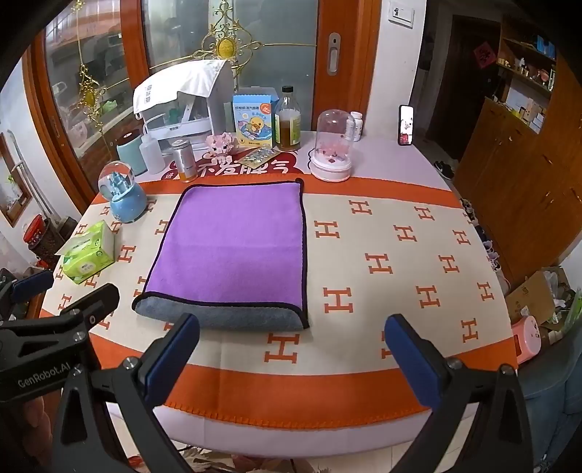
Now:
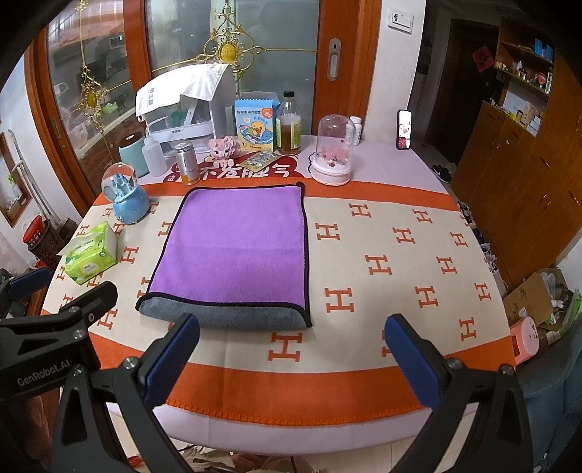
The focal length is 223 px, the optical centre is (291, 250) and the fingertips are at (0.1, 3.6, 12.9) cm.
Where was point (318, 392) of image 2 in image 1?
[315, 394]
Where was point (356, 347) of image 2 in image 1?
[354, 349]
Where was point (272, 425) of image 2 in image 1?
[268, 427]
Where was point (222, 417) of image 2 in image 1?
[217, 419]
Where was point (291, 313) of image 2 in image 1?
[287, 313]
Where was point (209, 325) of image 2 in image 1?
[203, 325]
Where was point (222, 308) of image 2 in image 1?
[217, 308]
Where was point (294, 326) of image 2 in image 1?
[290, 327]
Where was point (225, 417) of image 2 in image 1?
[220, 419]
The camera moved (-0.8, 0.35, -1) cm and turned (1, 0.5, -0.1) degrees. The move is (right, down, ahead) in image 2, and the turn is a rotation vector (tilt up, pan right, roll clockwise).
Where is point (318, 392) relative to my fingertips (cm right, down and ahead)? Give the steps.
In image 1: (315, 394)
Lens distortion: too large to triangulate
Depth by eye ≈ 26.8 cm
Right of the camera ≈ 3.8 cm
Down from the camera ≈ 20.1 cm
Offset = (right, down, depth) − fingertips = (3.8, 20.1, 26.8) − (0.1, 3.6, 12.9) = (3.7, 16.5, 13.9) cm
If I closed now, would that point be between the fingertips? no
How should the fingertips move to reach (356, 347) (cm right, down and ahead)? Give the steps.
In image 1: (354, 349)
Lens distortion: too large to triangulate
Depth by eye ≈ 31.0 cm
Right of the camera ≈ 9.9 cm
Down from the camera ≈ 15.0 cm
Offset = (right, down, depth) − fingertips = (9.9, 15.0, 31.0) − (0.1, 3.6, 12.9) = (9.8, 11.4, 18.1) cm
If I closed now, would that point be between the fingertips? no
